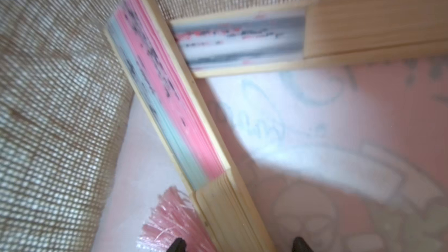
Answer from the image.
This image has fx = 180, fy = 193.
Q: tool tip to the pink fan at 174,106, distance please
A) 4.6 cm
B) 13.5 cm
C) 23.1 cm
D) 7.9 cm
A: D) 7.9 cm
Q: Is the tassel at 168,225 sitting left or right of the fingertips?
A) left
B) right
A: A) left
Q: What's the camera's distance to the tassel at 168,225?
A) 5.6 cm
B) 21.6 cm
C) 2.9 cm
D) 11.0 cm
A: D) 11.0 cm
